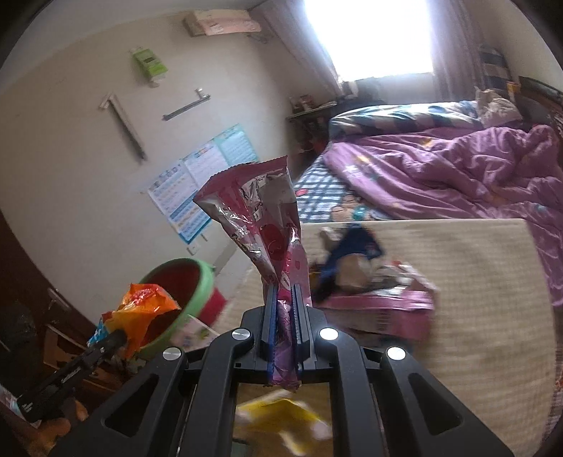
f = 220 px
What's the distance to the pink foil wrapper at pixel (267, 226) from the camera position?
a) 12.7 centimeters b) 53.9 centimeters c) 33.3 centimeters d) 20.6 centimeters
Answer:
a)
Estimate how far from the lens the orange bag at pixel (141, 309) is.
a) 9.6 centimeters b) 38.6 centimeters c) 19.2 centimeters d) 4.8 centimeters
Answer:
c)
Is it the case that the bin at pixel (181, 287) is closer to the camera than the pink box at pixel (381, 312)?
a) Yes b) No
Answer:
b)
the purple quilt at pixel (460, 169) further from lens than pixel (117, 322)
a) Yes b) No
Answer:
a)
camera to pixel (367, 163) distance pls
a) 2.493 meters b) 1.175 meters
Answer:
b)
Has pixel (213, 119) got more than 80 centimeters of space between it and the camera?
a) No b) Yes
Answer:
b)
